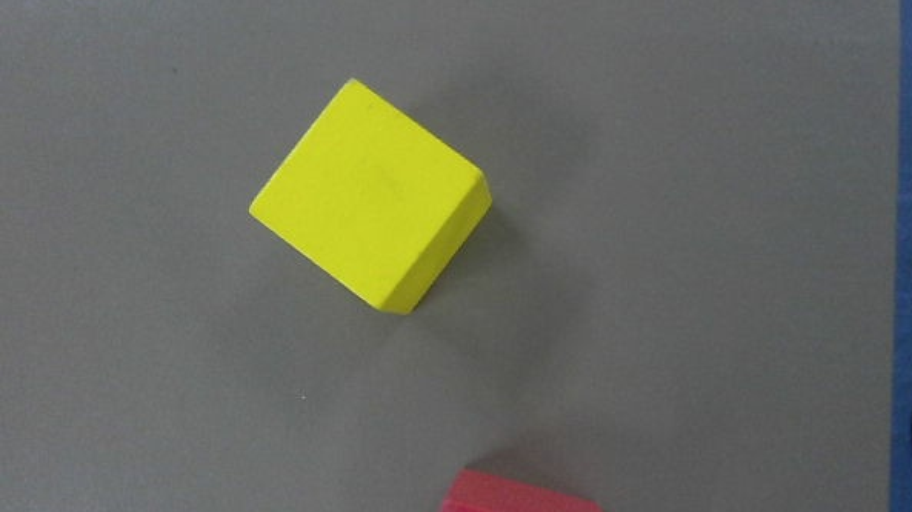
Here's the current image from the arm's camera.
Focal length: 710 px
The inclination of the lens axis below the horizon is 81 degrees.
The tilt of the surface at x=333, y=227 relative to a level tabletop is 1 degree.
